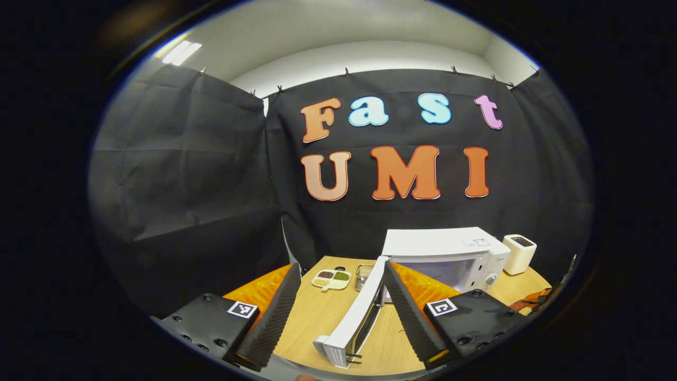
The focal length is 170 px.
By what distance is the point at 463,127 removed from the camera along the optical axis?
69.3cm

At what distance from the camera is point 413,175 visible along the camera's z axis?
0.806 metres

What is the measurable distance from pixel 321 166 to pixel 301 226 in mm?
508

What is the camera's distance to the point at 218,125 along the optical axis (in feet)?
2.435

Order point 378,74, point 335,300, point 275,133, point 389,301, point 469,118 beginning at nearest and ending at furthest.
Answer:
1. point 389,301
2. point 335,300
3. point 469,118
4. point 378,74
5. point 275,133

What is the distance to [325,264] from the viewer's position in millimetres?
855

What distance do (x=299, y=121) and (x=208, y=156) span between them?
2.139 ft

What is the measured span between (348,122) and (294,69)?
32.97 inches

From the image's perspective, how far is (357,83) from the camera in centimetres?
89.6

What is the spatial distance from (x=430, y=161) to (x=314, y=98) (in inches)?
34.95

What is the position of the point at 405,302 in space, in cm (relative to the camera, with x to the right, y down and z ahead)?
(4.2, 7.8, 7.9)

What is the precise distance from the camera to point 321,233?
1.068 metres

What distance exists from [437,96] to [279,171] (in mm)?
1191

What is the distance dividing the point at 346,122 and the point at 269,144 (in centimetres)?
61.1

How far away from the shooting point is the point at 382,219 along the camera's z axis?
88.9 cm

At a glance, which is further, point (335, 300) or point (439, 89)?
point (439, 89)

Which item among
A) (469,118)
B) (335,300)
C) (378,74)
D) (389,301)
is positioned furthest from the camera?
(378,74)

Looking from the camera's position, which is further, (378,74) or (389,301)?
(378,74)

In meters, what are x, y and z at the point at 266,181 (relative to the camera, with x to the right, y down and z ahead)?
(-0.503, -0.093, 1.096)

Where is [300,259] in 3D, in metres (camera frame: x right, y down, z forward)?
(-0.291, 0.567, 1.182)

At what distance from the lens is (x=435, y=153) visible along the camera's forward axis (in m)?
0.761

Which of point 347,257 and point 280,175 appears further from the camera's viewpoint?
point 280,175

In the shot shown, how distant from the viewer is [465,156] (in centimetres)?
71.0
